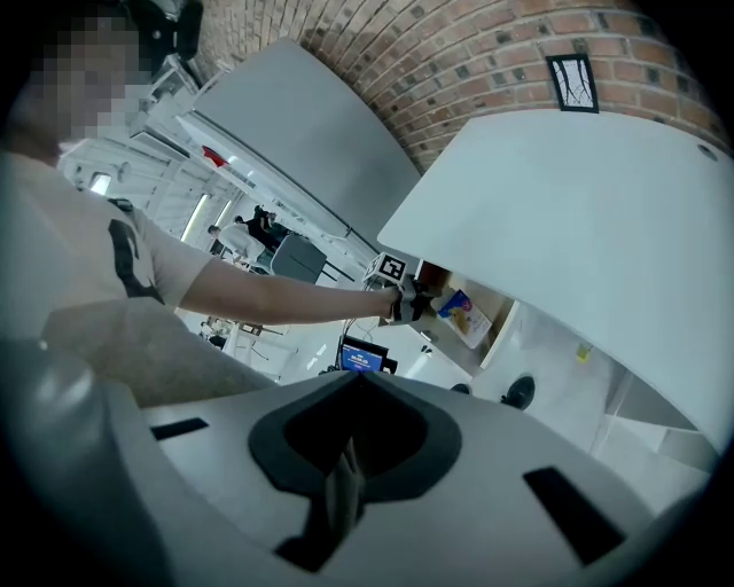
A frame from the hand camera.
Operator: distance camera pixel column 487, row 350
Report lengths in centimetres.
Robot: Roughly 39.5 cm.
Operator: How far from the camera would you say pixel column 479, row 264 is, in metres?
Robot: Depth: 0.240 m.
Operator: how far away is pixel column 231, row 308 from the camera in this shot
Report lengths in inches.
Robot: I'd say 9.9 in.
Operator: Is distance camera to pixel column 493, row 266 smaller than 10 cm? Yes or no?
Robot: No
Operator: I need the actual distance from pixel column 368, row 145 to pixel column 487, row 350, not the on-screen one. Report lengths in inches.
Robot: approx 35.3 in
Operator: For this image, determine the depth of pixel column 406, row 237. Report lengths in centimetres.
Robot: About 38.4 cm.
